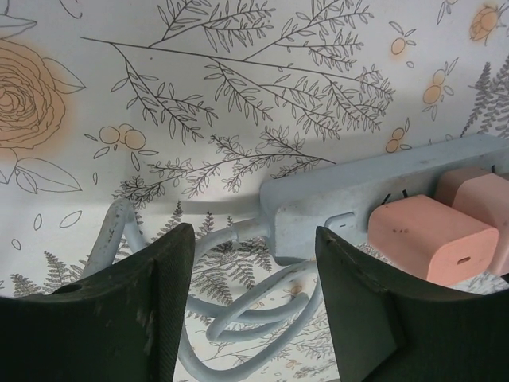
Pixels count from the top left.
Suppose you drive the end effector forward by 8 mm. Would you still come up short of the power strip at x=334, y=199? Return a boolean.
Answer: true
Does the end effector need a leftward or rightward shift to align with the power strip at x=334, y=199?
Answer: Right, no doubt.
